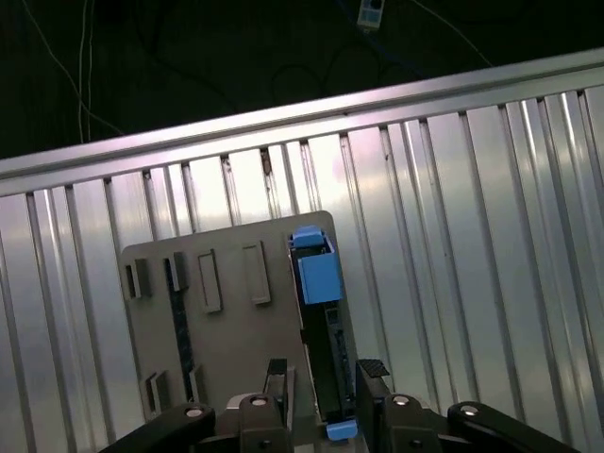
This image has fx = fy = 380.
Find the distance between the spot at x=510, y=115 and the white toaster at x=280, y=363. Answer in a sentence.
I can't find the white toaster in this picture.
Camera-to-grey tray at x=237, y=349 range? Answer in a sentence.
I'd say 35.5 centimetres.
